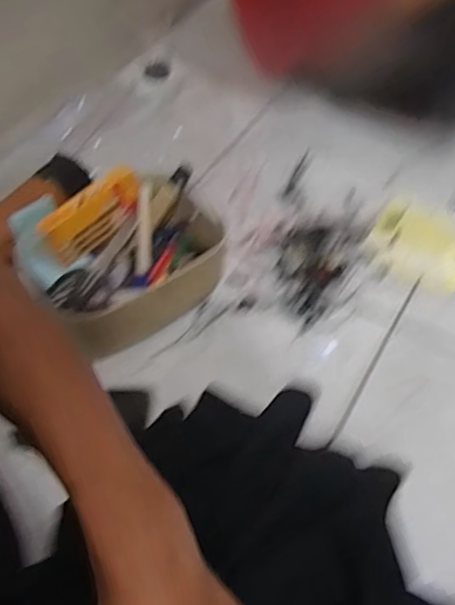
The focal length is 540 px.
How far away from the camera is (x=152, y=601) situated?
280mm

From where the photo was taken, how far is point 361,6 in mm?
883

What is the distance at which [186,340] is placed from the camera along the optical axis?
0.742 m

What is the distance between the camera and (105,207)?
72.4 centimetres

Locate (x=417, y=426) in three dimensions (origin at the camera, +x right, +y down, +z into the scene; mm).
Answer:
(237, 155, 656)

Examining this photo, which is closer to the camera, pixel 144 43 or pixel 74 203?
pixel 74 203

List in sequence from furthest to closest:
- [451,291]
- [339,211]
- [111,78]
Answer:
[111,78], [339,211], [451,291]

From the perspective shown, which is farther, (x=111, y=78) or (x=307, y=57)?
(x=111, y=78)

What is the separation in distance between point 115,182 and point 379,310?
39.7 centimetres

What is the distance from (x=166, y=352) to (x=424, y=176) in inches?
20.16

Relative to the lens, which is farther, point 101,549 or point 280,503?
point 280,503

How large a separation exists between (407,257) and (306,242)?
0.502 feet

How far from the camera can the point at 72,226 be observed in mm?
708

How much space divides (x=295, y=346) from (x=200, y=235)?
8.58 inches

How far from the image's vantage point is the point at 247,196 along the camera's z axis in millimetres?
885

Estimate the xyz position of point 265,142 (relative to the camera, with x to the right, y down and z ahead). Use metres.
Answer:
(0.067, -0.278, 0.942)

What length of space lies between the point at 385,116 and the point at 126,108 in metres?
0.462

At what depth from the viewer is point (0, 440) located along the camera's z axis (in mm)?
664

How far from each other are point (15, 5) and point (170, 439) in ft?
2.472

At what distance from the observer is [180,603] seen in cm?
28.0

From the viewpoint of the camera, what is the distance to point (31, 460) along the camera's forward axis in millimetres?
653

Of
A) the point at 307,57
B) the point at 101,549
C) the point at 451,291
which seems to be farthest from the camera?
the point at 307,57

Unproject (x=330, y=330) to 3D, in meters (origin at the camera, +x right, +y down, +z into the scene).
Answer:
(0.142, 0.038, 0.731)
